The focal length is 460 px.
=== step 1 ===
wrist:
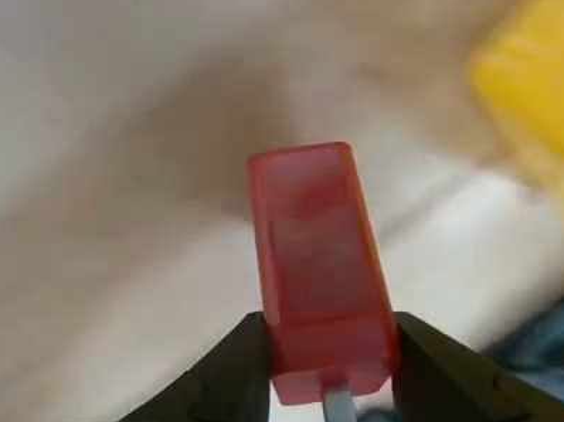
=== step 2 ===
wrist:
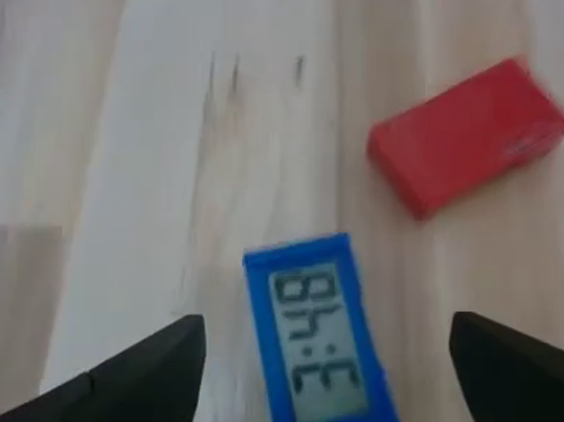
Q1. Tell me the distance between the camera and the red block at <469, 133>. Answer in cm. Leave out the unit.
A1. 15.6

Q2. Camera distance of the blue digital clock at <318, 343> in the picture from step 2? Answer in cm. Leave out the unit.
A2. 13.9

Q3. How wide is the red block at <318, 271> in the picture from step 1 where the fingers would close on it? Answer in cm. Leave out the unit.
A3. 2.5

